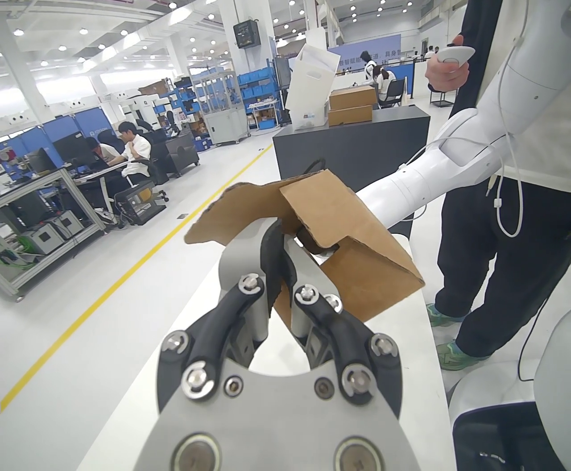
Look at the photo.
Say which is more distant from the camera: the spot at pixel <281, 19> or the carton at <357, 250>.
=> spot at pixel <281, 19>
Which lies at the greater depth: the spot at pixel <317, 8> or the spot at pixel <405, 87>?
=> spot at pixel <317, 8>
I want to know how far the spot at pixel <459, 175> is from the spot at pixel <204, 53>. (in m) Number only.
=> 7.9
